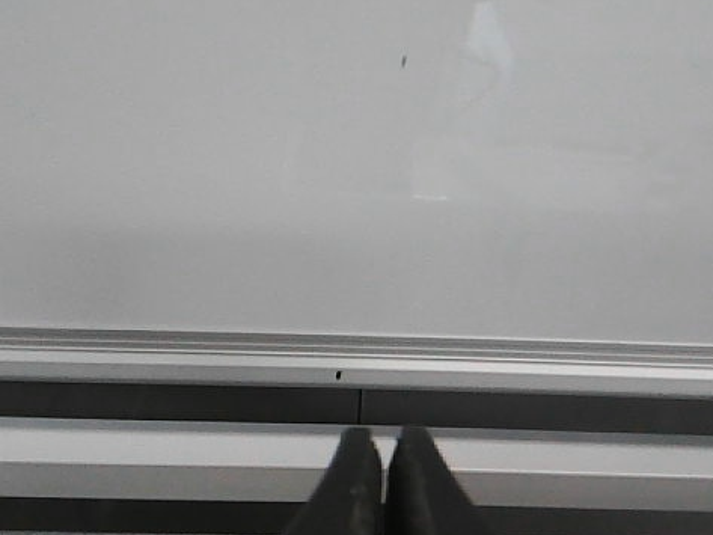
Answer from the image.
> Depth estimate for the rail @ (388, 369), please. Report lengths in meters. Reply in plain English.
0.272 m.
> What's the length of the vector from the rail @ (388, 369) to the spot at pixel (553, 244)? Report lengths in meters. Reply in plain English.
Straight line: 0.082 m.
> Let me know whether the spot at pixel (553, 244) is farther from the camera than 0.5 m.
Nope.
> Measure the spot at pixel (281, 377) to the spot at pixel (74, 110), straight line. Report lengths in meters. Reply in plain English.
It comes to 0.118 m.
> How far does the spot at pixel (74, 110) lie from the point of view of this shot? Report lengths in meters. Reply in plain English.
The depth is 0.261 m.
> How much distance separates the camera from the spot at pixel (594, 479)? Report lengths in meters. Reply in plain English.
The camera is 0.281 m from the spot at pixel (594, 479).
